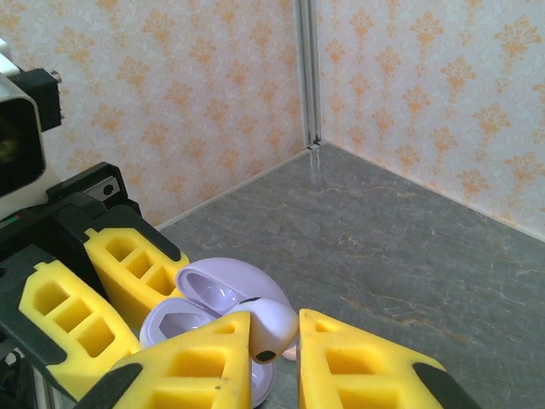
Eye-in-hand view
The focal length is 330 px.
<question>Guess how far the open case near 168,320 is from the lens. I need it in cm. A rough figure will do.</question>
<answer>approx. 11 centimetres</answer>
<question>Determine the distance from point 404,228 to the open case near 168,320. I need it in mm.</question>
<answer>approx. 552 millimetres</answer>
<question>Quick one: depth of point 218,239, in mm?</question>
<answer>approx. 638 millimetres</answer>
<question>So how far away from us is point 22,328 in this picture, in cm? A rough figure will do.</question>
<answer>approx. 11 centimetres</answer>
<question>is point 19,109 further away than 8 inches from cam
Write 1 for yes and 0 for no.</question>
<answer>0</answer>
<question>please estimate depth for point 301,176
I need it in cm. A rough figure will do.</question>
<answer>approx. 77 centimetres</answer>
